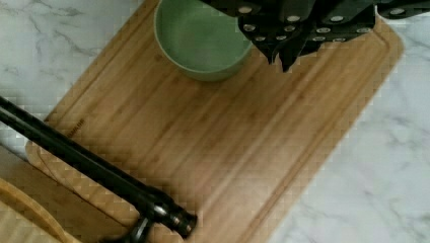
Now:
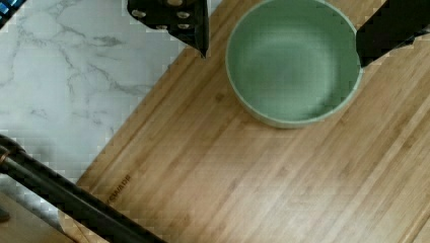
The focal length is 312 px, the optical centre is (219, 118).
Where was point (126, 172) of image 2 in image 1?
[80, 117]
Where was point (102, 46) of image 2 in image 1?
[65, 15]
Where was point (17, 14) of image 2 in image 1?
out of view
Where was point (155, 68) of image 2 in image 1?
[108, 34]
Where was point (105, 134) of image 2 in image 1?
[66, 87]
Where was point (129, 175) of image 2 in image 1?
[83, 119]
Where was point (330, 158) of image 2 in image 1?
[242, 106]
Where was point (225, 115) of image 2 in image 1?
[162, 72]
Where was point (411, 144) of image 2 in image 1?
[304, 95]
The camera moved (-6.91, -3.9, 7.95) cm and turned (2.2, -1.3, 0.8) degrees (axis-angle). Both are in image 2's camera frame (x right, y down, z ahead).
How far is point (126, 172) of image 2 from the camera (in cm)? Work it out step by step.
In image 1: (80, 117)
Lens distortion: small
Without the rotation = (80, 117) rotated by (-2.2, 1.3, -0.8) degrees = (88, 131)
Shift in y = 131 - 172 = -41 px
Pixels from centre = 131 - 118 = 13 px
Depth = (focal length * move down - pixels from centre * move ahead) / shift = (312 * (-3.9) - 13 * 7.95) / (-41) = (-1216.8 - 103.35) / (-41) = -1320.15 / (-41) = 32.2 cm
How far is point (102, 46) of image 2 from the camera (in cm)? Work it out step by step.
In image 1: (65, 15)
Lens distortion: small
Without the rotation = (65, 15) rotated by (-2.2, 1.3, -0.8) degrees = (74, 31)
Shift in x = 74 - 102 = -28 px
Pixels from centre = 74 - 219 = -145 px
Depth = (focal length * move right - pixels from centre * move ahead) / shift = (312 * (-6.91) - (-145) * 7.95) / (-28) = (-2155.92 - (-1152.75)) / (-28) = -1003.17 / (-28) = 35.8 cm
